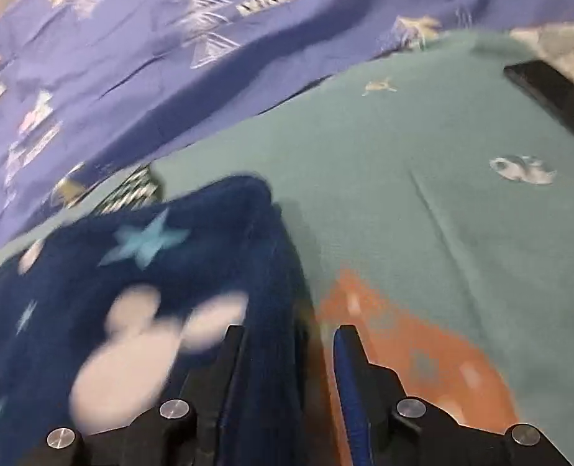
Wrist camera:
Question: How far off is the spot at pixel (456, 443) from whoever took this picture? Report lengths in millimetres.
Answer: It's about 64 mm away.

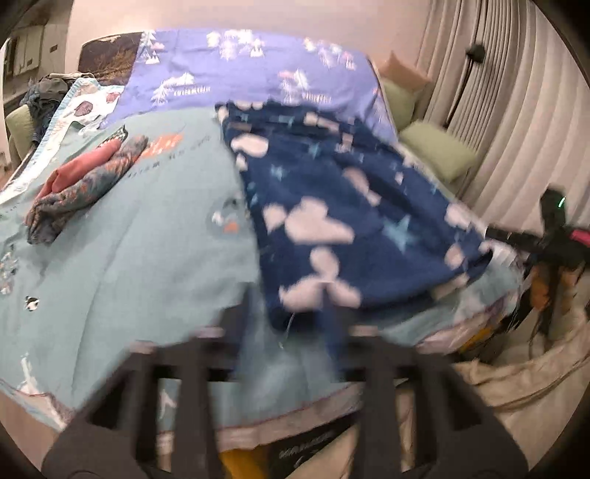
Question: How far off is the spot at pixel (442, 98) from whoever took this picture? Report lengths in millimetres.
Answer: It's about 1129 mm away.

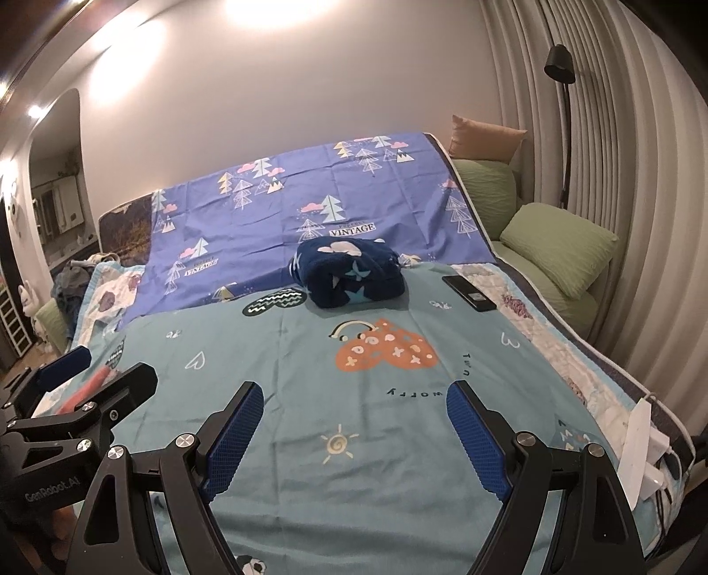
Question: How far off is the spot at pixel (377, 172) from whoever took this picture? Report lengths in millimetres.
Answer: It's about 1090 mm away.

